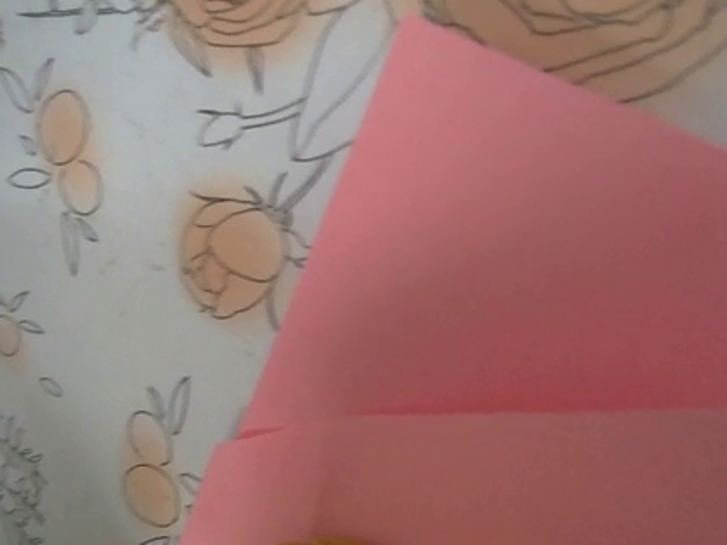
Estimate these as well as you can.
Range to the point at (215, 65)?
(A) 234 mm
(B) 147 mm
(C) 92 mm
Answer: C
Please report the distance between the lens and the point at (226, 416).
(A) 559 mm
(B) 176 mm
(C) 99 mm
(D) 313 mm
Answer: C
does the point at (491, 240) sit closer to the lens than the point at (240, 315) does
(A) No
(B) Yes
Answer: B
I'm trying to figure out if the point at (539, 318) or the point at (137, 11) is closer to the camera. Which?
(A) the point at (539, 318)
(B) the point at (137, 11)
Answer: A
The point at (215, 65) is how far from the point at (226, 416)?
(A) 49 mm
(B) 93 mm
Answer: A
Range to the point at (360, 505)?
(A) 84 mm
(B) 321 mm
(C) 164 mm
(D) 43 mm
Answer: A
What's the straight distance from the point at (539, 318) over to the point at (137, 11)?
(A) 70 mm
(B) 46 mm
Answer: A
